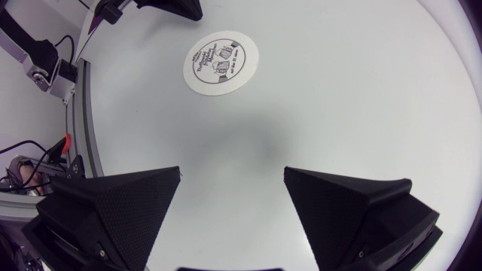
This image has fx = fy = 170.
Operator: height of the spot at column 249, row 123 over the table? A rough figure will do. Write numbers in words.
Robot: Zero inches
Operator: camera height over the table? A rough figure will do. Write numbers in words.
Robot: Seven inches
